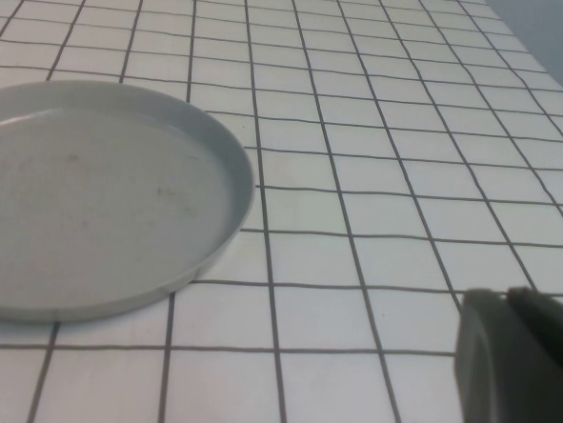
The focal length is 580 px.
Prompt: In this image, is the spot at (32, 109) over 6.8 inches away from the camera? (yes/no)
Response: Yes.

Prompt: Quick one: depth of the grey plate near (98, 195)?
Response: Approximately 12.7 inches.

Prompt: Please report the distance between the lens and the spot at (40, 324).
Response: Approximately 10.1 inches.

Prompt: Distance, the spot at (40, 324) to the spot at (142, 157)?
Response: Approximately 5.1 inches.

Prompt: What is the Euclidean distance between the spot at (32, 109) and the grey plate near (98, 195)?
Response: Approximately 3.5 inches.

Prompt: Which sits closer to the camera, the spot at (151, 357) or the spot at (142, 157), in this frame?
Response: The spot at (151, 357).

